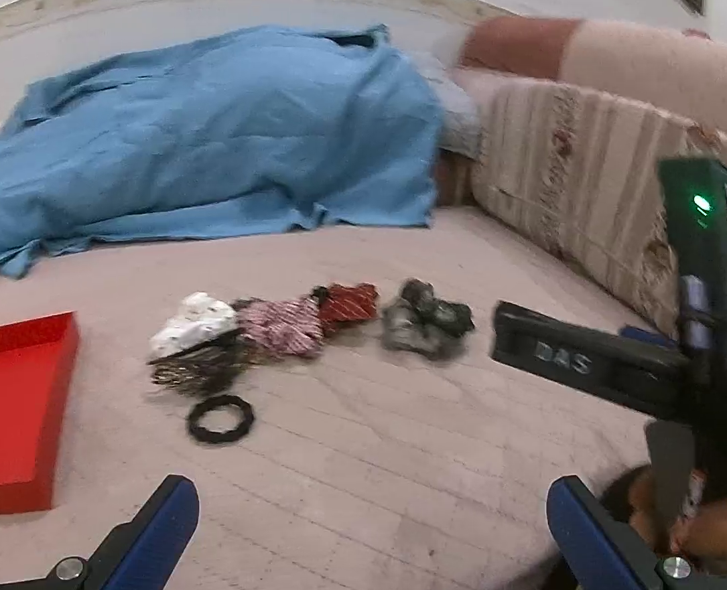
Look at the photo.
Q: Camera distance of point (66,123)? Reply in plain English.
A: It's roughly 63.4 centimetres from the lens.
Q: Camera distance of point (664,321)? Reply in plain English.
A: It's roughly 49.3 centimetres from the lens.
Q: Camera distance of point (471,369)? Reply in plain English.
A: It's roughly 40.6 centimetres from the lens.
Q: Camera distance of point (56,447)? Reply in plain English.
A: It's roughly 25.3 centimetres from the lens.
